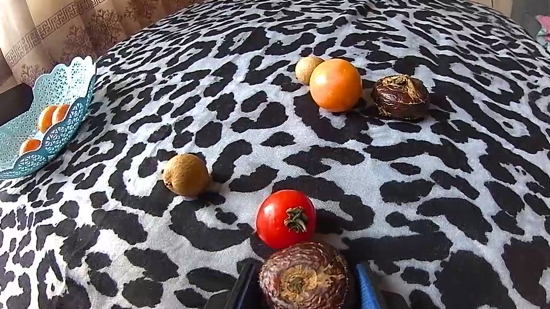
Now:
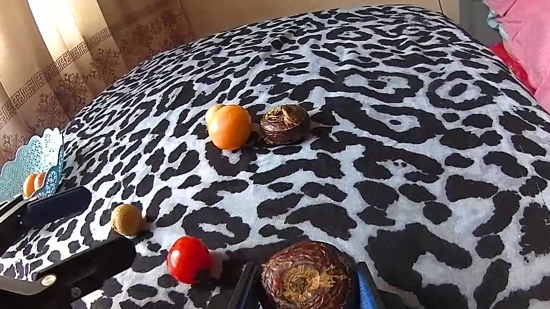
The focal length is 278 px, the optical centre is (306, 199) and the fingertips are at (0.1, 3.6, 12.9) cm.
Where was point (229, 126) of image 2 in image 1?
[343, 82]
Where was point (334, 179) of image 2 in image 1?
[464, 172]
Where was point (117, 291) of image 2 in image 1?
[170, 274]
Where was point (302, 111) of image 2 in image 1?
[423, 88]
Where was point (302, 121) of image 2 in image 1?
[426, 98]
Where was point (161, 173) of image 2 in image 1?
[233, 123]
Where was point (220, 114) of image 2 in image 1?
[331, 67]
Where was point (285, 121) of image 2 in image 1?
[409, 94]
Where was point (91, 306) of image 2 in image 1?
[124, 288]
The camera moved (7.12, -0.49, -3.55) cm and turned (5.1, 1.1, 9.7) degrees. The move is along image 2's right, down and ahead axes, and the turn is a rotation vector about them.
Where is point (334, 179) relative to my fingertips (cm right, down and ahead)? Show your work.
Same point in image 1: (464, 172)
Lens distortion: too large to triangulate
Estimated depth ~ 18.8 cm
Right of the camera = (x - centre x) * depth / focal length = (334 - 306) * 18.8 / 278 = 1.9 cm
Down from the camera = (y - centre y) * depth / focal length = (179 - 199) * 18.8 / 278 = -1.4 cm
From the fingertips = (right, down, depth) - fingertips = (1.9, -1.4, 18.8) - (0.1, 3.6, 12.9) = (1.8, -5.0, 5.9) cm
Would the fingertips close on that exact spot? no
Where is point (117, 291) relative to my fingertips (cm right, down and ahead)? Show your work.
Same point in image 1: (170, 274)
Lens distortion: too large to triangulate
Estimated depth ~ 16.0 cm
Right of the camera ~ -13.7 cm
Down from the camera ~ 6.7 cm
From the fingertips = (right, down, depth) - fingertips = (-13.7, 6.7, 16.0) - (0.1, 3.6, 12.9) = (-13.8, 3.1, 3.1) cm
Would the fingertips close on that exact spot? no
